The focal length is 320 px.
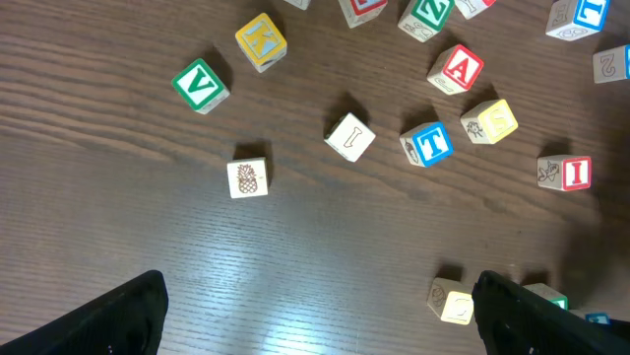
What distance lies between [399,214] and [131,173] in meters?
0.249

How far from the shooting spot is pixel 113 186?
0.279 meters

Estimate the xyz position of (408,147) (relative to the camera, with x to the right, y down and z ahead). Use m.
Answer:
(0.082, -0.028, 0.292)

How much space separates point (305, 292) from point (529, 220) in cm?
24.2

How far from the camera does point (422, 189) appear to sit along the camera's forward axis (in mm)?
313

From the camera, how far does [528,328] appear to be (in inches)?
2.72

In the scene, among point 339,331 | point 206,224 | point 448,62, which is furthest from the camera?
point 339,331

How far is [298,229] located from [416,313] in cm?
15.3

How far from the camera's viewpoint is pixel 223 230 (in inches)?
11.63

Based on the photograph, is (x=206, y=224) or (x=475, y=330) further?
(x=475, y=330)

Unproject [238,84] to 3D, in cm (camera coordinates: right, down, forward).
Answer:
(-7.0, -8.2, 28.1)

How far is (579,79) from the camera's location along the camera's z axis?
0.318 m

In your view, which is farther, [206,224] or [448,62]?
[206,224]

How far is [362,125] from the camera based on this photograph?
0.267m

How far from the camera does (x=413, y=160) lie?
295 mm

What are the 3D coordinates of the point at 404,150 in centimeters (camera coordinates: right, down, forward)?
(8.2, -2.6, 30.6)

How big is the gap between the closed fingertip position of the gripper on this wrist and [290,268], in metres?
0.220

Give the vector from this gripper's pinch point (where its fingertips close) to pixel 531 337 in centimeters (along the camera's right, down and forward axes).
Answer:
(4.7, 0.1, -2.7)

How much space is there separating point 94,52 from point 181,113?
0.084 metres

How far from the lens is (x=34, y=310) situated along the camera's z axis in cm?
28.4

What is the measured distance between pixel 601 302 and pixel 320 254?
0.324 m

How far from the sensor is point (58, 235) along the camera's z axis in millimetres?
279

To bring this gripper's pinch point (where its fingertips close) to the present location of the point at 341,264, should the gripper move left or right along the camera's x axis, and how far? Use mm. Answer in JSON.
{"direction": "right", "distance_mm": 24}

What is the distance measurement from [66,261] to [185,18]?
0.239 m

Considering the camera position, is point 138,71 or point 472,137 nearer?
point 138,71

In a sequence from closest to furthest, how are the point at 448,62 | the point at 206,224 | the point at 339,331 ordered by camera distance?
the point at 448,62 < the point at 206,224 < the point at 339,331

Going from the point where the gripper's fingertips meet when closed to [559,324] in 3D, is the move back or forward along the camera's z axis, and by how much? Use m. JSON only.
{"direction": "back", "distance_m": 0.032}
